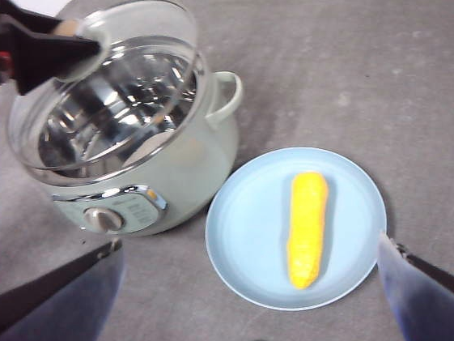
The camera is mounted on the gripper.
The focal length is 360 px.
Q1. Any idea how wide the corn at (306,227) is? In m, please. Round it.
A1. About 0.04 m

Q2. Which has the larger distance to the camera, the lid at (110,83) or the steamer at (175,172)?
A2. The lid

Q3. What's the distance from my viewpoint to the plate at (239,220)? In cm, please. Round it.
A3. About 44 cm

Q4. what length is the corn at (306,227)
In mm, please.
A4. About 130 mm

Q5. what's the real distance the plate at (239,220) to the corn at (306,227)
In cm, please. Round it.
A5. About 10 cm

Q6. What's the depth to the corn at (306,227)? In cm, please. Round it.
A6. About 38 cm

